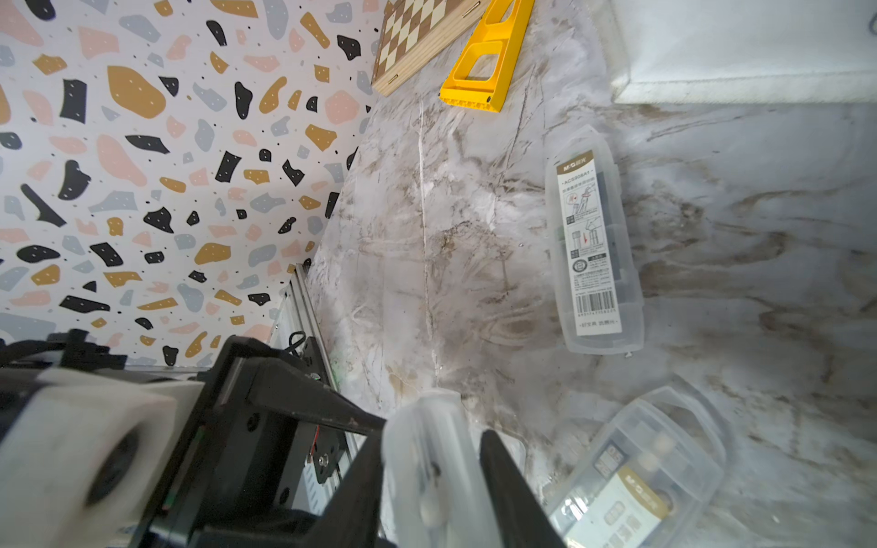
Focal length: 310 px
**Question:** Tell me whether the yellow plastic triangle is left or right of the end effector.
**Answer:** right

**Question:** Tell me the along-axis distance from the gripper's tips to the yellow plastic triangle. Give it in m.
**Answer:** approximately 0.301 m

